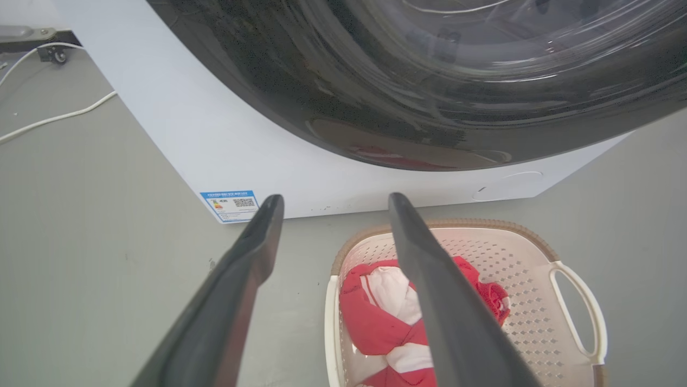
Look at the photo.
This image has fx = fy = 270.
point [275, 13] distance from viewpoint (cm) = 14.7
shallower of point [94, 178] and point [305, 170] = point [305, 170]
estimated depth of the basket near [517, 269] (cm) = 39.8
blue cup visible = N
